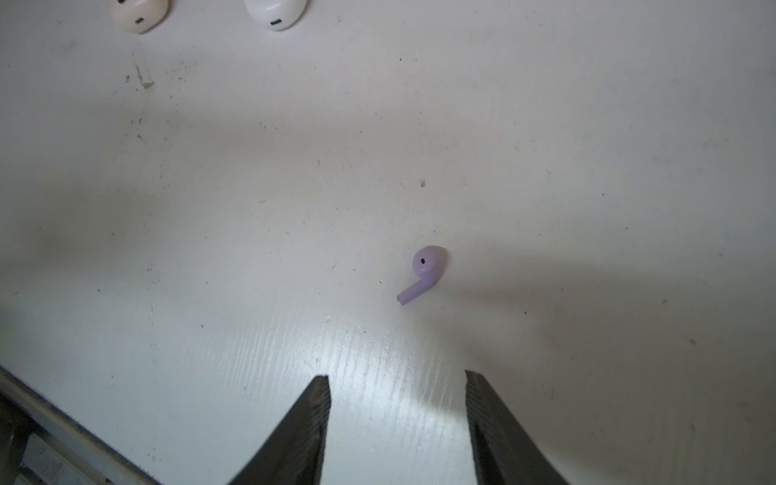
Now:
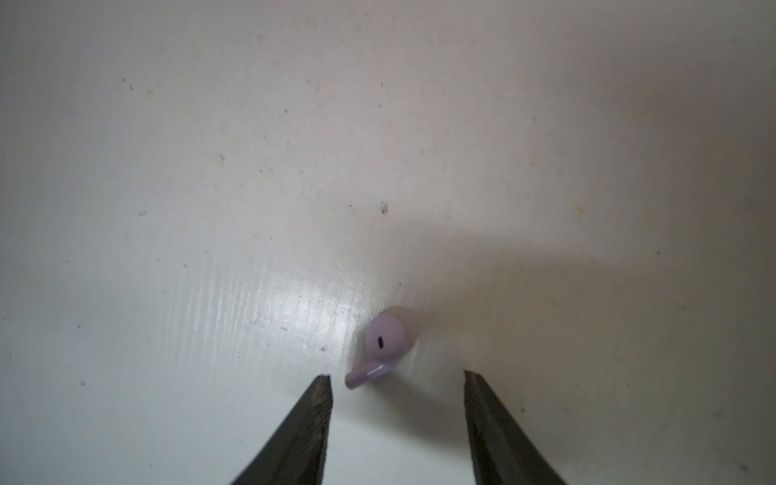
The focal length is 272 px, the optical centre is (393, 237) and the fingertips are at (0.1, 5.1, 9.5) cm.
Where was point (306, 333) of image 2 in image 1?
[369, 270]
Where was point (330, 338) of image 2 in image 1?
[385, 272]
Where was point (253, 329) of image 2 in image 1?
[331, 272]
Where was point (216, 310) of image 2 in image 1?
[308, 260]
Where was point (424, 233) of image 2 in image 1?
[449, 196]
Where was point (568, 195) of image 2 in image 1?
[540, 165]
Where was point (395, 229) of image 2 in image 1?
[430, 196]
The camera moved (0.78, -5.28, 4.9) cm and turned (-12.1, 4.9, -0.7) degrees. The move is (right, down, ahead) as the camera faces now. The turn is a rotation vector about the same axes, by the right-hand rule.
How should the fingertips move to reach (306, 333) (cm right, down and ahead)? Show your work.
Match in image 1: (369, 270)
Lens distortion: small
Without the rotation = (369, 270) rotated by (12.1, -4.9, 0.7) degrees = (345, 212)
Parallax in y = 212 − 333 = -121 px
Pixels from centre = 212 − 237 = -25 px
Depth = (focal length × move down − pixels from centre × move ahead) ÷ parallax = (272 × (-5.28) − (-25) × 4.9) ÷ (-121) = (-1436.16 − (-122.5)) ÷ (-121) = -1313.66 ÷ (-121) = 10.9 cm
Right of the camera ≈ -3.5 cm
Down from the camera ≈ 3.6 cm
Offset = (right, down, depth) − fingertips = (-3.5, 3.6, 10.9) − (0.1, 5.1, 9.5) = (-3.6, -1.5, 1.4) cm
Is that point where the fingertips would close? no
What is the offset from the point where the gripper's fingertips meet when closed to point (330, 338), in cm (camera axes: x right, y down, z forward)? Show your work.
Match in image 1: (385, 272)
Lens distortion: small
Without the rotation = (385, 272) rotated by (12.1, -4.9, 0.7) degrees = (362, 214)
Parallax in y = 214 − 338 = -124 px
Pixels from centre = 214 − 237 = -23 px
Depth = (focal length × move down − pixels from centre × move ahead) ÷ parallax = (272 × (-5.28) − (-23) × 4.9) ÷ (-124) = (-1436.16 − (-112.7)) ÷ (-124) = -1323.46 ÷ (-124) = 10.7 cm
Right of the camera ≈ -2.5 cm
Down from the camera ≈ 3.7 cm
Offset = (right, down, depth) − fingertips = (-2.5, 3.7, 10.7) − (0.1, 5.1, 9.5) = (-2.6, -1.4, 1.2) cm
Is that point where the fingertips would close? no
